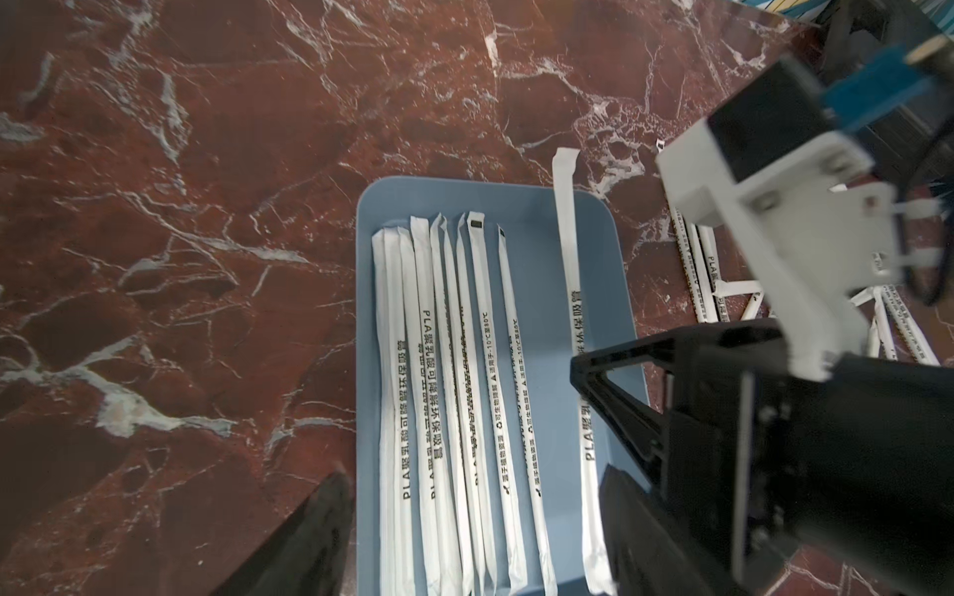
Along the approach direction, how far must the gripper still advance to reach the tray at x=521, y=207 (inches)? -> About 7.7 inches, forward only.
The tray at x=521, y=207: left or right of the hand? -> Right!
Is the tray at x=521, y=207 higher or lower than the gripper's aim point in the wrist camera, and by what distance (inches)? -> About 1.1 inches up.
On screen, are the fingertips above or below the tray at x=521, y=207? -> In the photo, the fingertips are below the tray at x=521, y=207.
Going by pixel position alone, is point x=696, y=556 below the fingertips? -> Yes.
